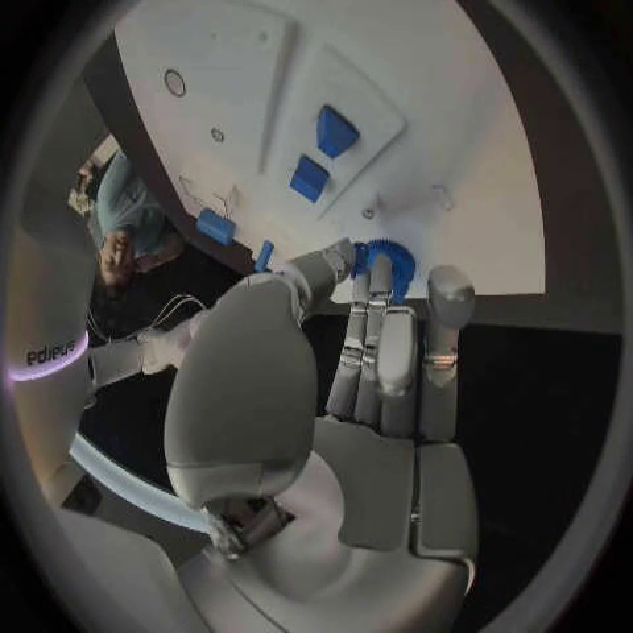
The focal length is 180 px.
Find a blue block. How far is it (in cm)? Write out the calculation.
Position in the image: (310, 178)
Opposite edges: (299, 193), (317, 165)
Size in pixels = √((317 - 299)² + (193 - 165)²) = 33 px
Real size ≈ 2.0 cm
Depth = focal length · real size / size in pixels = 180 · 2.0 / 33 = 10.9 cm
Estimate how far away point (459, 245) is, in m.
0.11
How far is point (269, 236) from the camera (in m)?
0.25
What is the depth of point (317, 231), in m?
0.19
